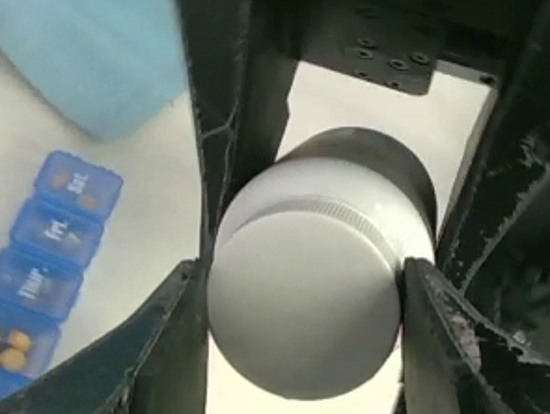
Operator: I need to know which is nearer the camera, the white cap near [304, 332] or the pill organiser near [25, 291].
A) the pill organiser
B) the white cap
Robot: B) the white cap
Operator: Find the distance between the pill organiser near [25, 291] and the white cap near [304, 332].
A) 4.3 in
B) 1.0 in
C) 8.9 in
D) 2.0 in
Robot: C) 8.9 in
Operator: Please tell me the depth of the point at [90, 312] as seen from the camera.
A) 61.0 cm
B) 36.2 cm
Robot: B) 36.2 cm
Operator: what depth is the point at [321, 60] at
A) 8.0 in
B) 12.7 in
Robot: A) 8.0 in
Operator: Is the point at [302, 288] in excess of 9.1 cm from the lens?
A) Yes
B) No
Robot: A) Yes
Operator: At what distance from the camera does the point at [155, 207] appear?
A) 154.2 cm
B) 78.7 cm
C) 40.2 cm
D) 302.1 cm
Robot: C) 40.2 cm
